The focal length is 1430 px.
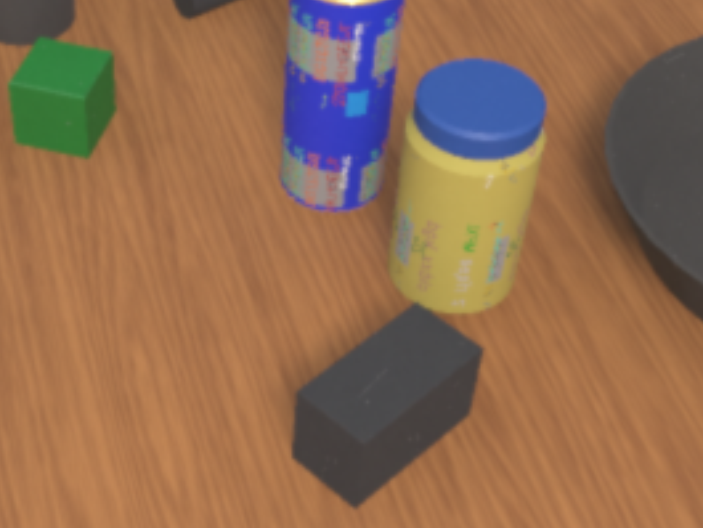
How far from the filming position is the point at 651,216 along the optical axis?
73.9cm

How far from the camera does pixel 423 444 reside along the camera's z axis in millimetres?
617

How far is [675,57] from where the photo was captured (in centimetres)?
77.2

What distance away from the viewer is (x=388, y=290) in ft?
2.274

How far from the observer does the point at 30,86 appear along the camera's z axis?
0.719 m
